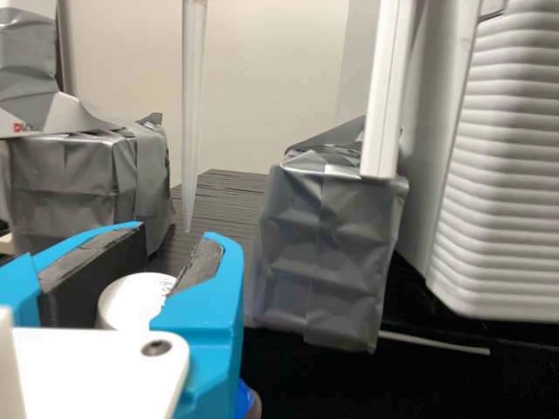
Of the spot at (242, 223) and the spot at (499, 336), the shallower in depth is the spot at (499, 336).
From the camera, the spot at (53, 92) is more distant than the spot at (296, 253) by 6.4 centimeters.
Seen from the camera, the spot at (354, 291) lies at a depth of 25.1 centimeters.
